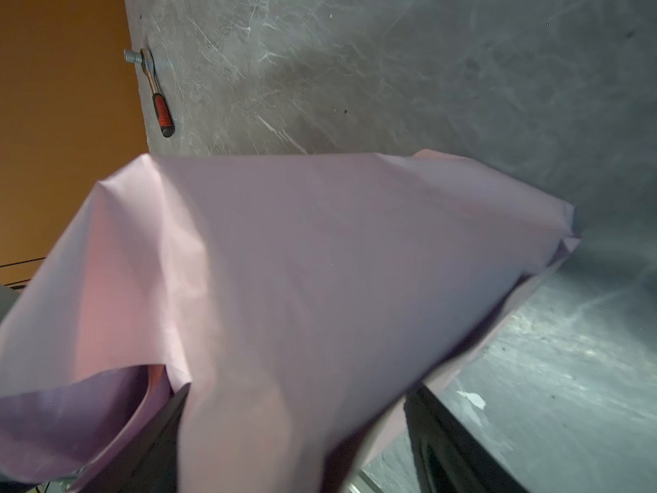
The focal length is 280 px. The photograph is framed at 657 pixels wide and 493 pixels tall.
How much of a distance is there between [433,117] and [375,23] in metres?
0.062

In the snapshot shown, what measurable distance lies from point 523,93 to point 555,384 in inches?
4.61

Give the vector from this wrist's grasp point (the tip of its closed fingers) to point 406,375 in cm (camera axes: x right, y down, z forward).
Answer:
(3.5, -0.8, 0.1)

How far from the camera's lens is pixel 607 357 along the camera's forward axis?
4.67 inches

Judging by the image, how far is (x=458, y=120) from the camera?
0.444ft

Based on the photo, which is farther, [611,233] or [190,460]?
[611,233]

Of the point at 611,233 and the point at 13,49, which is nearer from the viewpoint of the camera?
the point at 611,233

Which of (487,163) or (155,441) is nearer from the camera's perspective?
(155,441)

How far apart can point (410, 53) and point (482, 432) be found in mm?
192

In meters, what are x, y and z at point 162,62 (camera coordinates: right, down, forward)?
(-0.254, -0.263, 0.393)

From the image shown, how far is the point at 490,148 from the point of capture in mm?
129

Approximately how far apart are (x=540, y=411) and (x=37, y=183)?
0.761 meters

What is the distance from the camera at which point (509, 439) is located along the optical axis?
15.2 centimetres

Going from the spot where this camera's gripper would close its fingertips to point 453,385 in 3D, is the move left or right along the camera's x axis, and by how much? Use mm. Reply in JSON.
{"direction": "right", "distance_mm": 80}

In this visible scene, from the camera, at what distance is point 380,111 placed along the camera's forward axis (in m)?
0.162

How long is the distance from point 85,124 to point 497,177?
705 millimetres

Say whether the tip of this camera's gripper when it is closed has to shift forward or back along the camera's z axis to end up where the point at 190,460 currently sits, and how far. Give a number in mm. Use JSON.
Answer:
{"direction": "back", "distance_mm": 23}

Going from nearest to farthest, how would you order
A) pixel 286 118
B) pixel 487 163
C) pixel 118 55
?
1. pixel 487 163
2. pixel 286 118
3. pixel 118 55

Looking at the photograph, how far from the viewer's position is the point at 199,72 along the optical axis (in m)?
0.314

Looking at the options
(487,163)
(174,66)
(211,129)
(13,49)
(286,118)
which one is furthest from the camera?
(13,49)

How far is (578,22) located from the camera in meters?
0.104

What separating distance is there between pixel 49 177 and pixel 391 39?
669 mm

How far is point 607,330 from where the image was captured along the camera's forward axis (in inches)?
4.61

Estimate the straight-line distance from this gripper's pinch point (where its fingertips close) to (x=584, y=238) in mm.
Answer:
120

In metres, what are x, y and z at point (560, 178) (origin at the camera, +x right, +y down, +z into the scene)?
(0.090, -0.025, 0.116)

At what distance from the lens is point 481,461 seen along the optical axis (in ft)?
0.216

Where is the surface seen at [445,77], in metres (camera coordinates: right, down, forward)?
(0.055, -0.076, 0.136)
